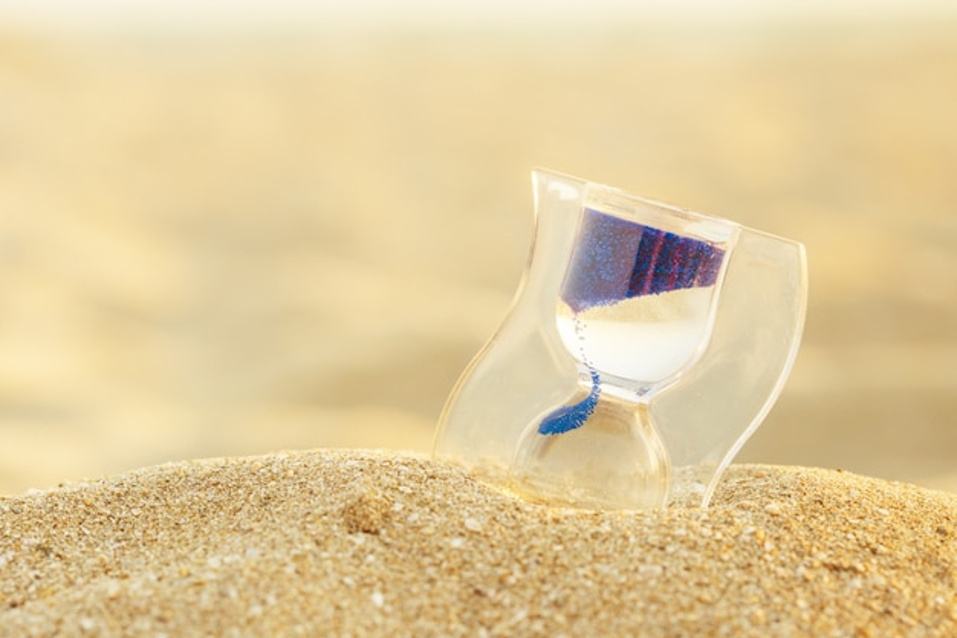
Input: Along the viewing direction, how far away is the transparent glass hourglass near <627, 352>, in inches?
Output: 15.0 inches
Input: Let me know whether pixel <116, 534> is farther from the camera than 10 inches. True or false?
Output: true
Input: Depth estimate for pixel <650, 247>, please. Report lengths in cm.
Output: 37.5 centimeters
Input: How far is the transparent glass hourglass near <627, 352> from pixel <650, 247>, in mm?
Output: 23 millimeters
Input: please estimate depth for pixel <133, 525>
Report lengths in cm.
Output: 37.8 centimeters
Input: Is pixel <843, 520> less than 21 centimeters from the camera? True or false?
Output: false
